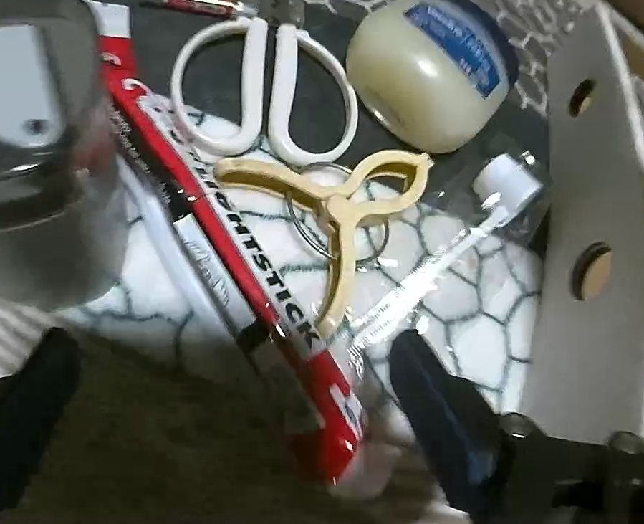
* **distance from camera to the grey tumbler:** 2.2 inches
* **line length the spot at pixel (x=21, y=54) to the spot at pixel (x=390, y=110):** 5.7 inches
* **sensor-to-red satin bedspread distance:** not visible
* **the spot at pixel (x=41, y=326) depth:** 4.6 inches
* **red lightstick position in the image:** (x=236, y=254)
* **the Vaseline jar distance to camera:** 6.2 inches
